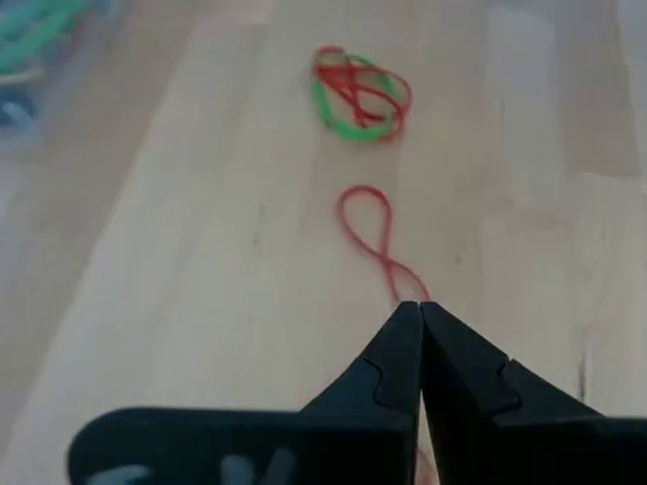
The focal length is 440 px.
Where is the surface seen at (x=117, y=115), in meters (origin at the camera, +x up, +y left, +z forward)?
(0.071, 0.114, 0.255)

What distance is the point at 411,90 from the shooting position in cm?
26.3

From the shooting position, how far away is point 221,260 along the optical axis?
216mm

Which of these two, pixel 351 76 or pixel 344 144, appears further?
pixel 351 76

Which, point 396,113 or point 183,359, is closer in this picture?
point 183,359

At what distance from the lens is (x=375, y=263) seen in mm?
215

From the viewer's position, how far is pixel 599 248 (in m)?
0.22

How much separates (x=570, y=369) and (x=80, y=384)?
8.53 inches

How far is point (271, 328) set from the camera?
0.662 feet

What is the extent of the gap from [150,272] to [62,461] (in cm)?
8.2

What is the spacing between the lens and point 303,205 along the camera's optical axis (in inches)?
9.02

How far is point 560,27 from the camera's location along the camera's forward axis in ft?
0.95

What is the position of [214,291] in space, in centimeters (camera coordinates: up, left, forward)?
(-2.3, 5.0, 21.0)

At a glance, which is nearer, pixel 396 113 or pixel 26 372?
pixel 26 372

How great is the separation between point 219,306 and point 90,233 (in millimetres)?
75

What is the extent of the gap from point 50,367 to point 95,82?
0.16 m

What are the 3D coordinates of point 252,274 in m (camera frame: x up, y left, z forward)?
(-0.015, 0.033, 0.213)

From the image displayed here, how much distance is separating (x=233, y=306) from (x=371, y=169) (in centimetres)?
10.2

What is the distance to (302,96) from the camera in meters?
0.26

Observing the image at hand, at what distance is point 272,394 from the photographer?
0.621 ft

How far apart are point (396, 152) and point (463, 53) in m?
0.10
